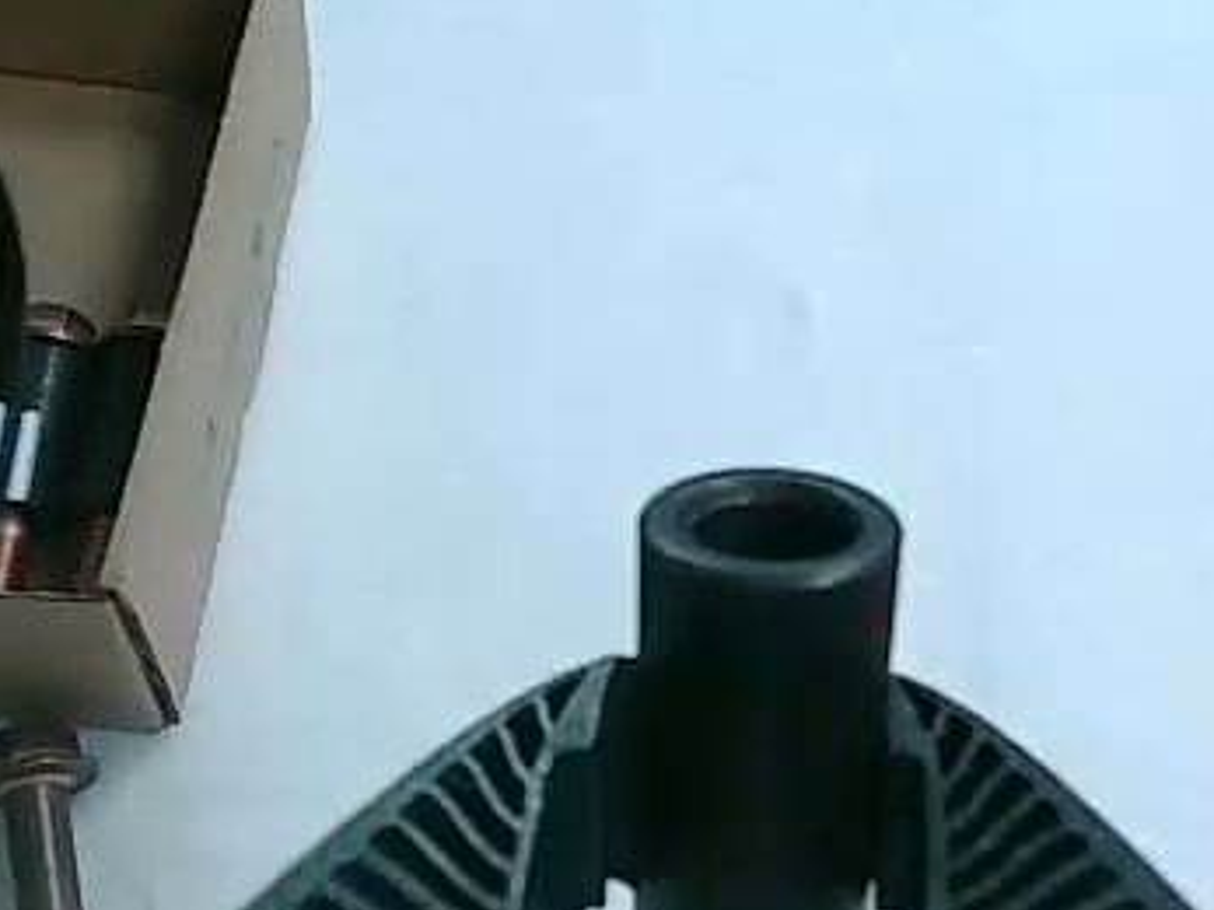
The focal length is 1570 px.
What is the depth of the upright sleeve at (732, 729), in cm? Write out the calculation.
Real size ≈ 2.0 cm
Endpoints: (641, 728), (889, 733)
Size in the image = √((889 - 641)² + (733 - 728)²) = 248 px
Distance = focal length · real size / size in the image = 1570 · 2.0 / 248 = 12.7 cm
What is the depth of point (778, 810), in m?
0.13
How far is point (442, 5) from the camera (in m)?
0.40
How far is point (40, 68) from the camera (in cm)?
34.6
